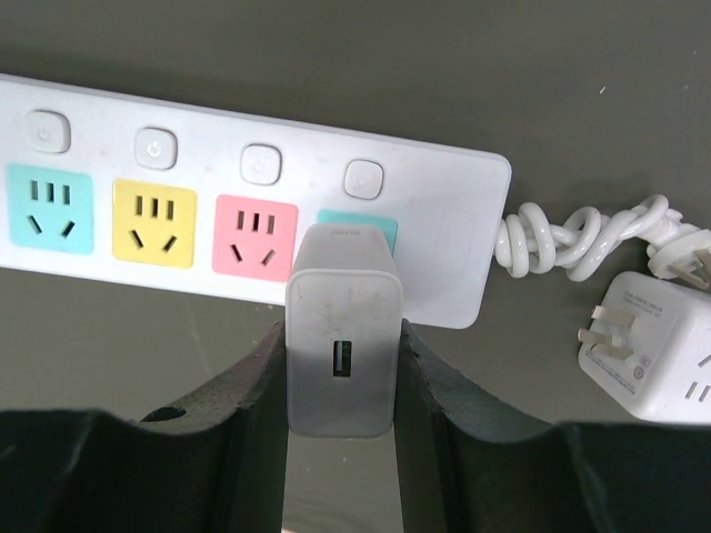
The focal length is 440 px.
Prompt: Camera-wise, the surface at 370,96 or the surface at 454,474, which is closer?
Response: the surface at 454,474

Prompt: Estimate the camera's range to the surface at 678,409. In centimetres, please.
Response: about 17.9 cm

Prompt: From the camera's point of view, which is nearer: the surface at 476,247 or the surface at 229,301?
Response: the surface at 476,247

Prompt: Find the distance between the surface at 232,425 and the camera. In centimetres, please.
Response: about 6.8 cm

